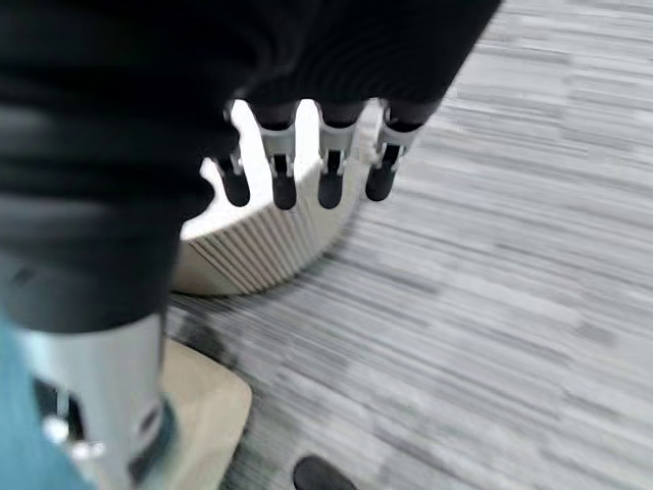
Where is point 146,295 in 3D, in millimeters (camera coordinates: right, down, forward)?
(-33, 7, 65)

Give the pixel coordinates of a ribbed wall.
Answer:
[265,254]

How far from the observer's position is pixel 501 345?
21.06 inches

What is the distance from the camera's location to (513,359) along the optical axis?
1.714ft

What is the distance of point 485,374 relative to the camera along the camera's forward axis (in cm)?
52.2

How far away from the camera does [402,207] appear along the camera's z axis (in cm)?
67.7

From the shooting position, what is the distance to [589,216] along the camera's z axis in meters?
0.600

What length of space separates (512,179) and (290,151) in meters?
0.674

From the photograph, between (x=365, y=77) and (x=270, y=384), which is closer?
(x=365, y=77)

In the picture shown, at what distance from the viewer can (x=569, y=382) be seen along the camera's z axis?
496 mm

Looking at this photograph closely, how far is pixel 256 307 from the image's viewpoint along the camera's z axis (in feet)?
2.090

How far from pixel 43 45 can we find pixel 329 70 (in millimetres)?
52

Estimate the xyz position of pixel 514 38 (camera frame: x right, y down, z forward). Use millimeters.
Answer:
(525, -573, 829)

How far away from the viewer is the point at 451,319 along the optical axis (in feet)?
1.855

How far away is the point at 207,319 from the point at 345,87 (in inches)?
24.71

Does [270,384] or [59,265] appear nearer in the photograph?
[59,265]

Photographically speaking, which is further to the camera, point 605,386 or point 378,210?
point 378,210

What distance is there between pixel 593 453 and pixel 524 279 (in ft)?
0.890
